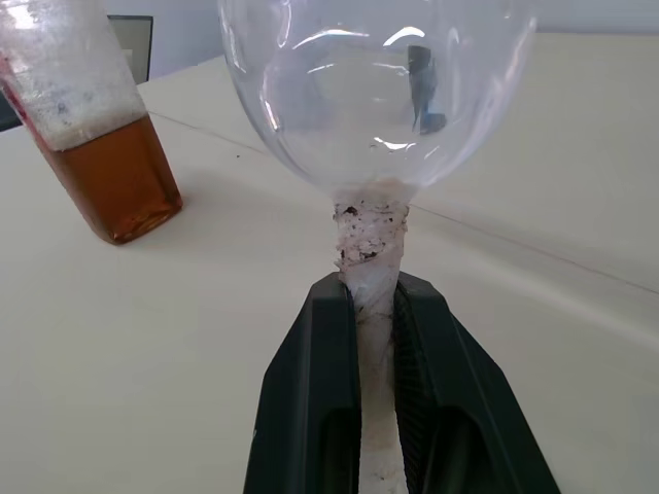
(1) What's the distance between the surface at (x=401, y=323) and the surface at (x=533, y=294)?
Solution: approx. 11.6 centimetres
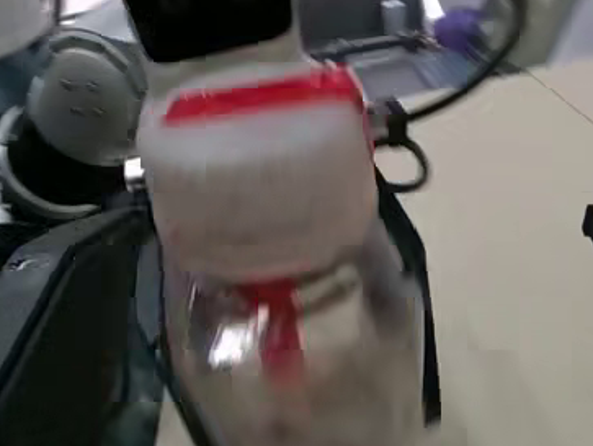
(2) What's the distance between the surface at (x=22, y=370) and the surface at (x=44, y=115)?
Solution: approx. 24.8 centimetres
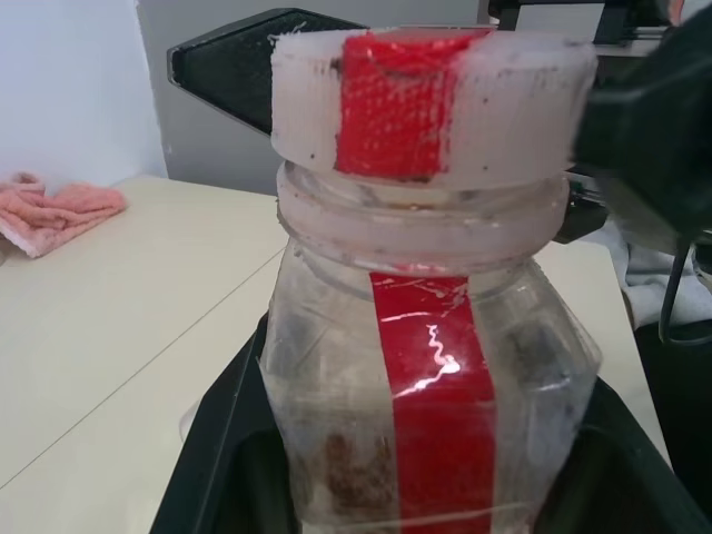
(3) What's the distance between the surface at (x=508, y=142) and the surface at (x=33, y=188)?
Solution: approx. 70.8 centimetres
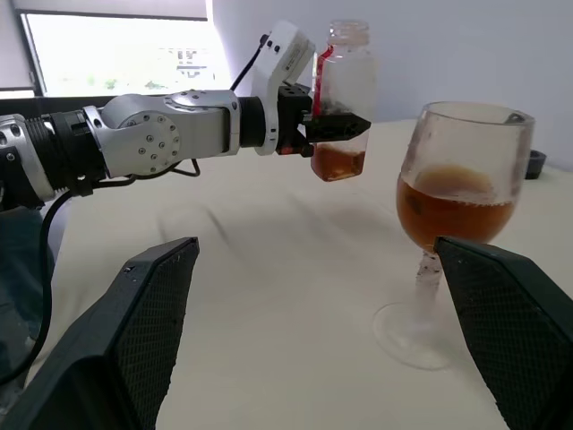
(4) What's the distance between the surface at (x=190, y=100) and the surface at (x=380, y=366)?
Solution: approx. 25.4 centimetres
